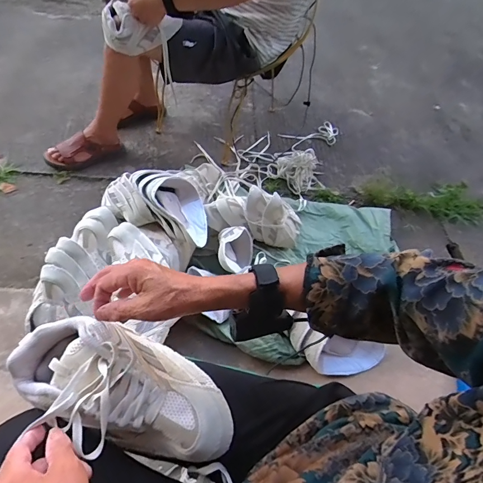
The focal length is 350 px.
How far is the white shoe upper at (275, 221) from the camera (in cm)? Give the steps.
Edge pixels: (244, 211), (299, 229)
True size ≈ 14.7 cm
Size in the image = √((299 − 244)² + (229 − 211)²) = 58 px
Distance from the camera = focal length × true size / size in the image = 350 × 14.7 / 58 = 88.7 cm
